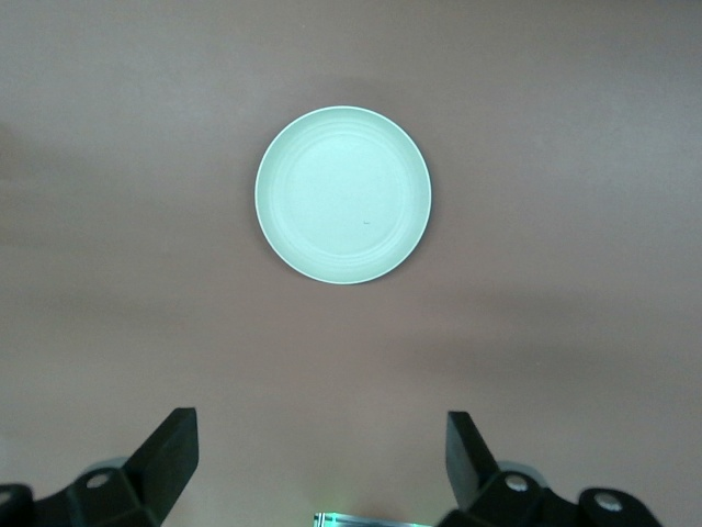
Any idea how wide the green plate located at (342, 194) is?
Options: 9.0 inches | 1.5 inches | 5.0 inches | 2.8 inches
=> 9.0 inches
